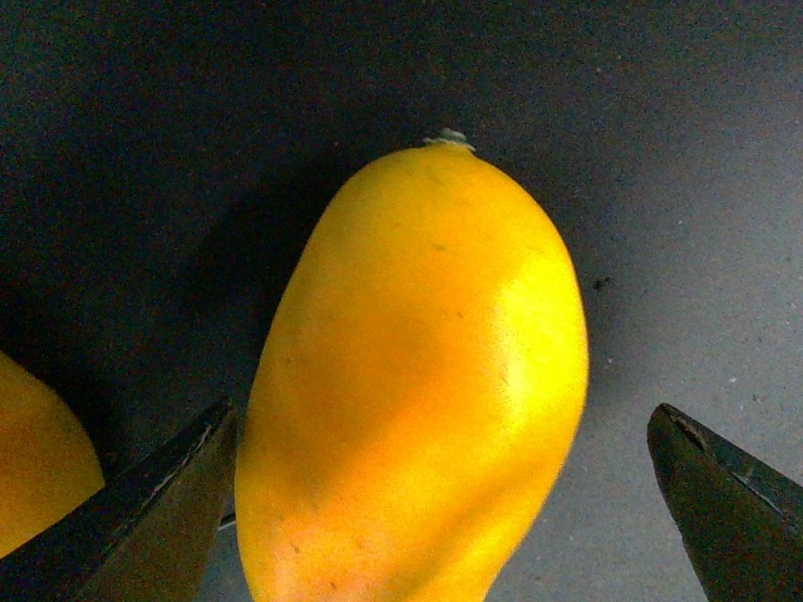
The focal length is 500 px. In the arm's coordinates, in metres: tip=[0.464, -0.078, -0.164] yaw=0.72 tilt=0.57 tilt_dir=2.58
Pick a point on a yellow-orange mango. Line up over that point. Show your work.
Yellow-orange mango: at (414, 364)
Spot straight below the gripper: (441, 419)
Gap right in the picture ≈ -0.002 m
Gap up in the picture ≈ 0.013 m
Picture right, in the arm's axes = (cos(yaw), sin(yaw)) = (cos(0.72), sin(0.72)) = (0.752, 0.659)
Picture up, in the arm's axes = (-sin(yaw), cos(yaw)) = (-0.659, 0.752)
Move = gap right · picture right + gap up · picture up = -0.002 · (0.752, 0.659) + 0.013 · (-0.659, 0.752) = (-0.010, 0.008) m
Target = tip + move = (0.464, -0.078) + (-0.010, 0.008) = (0.454, -0.070) m
Length of the move = √((-0.010)² + 0.008²) = 0.013 m
Lined up already (within 0.02 m)? 0.013 < 0.02, so yes
